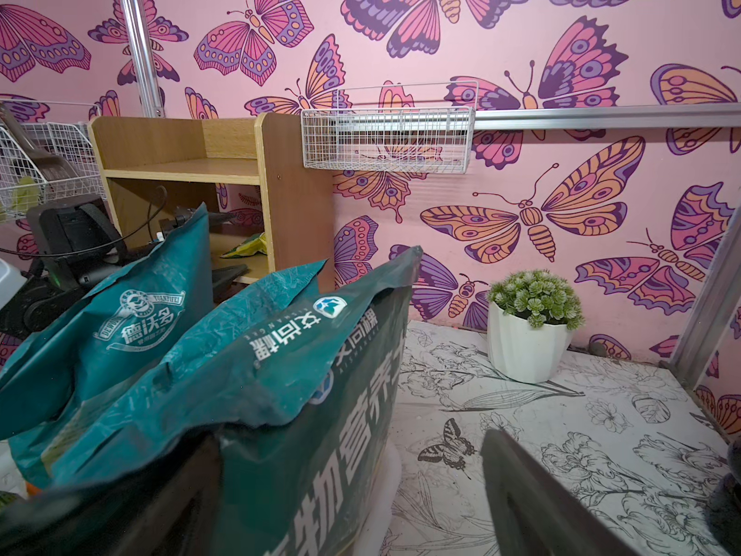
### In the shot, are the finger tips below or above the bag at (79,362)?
below

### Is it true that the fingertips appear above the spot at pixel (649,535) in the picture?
yes

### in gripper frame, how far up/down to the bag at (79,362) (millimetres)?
down by 67 mm

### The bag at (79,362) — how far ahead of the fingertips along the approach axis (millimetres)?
112 mm

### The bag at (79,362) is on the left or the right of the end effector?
left

